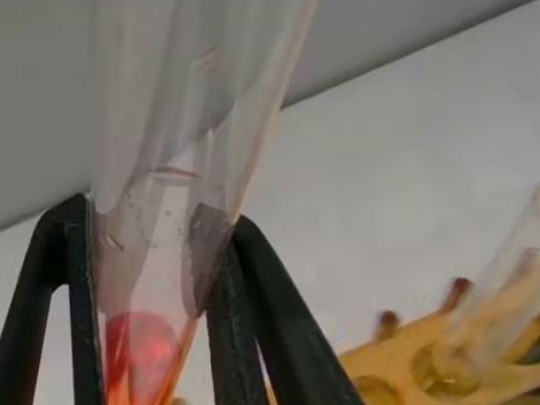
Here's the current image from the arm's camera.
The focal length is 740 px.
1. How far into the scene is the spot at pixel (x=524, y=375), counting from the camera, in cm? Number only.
28.2
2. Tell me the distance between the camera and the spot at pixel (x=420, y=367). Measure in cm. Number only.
28.2
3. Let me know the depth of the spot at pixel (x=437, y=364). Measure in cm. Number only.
28.2
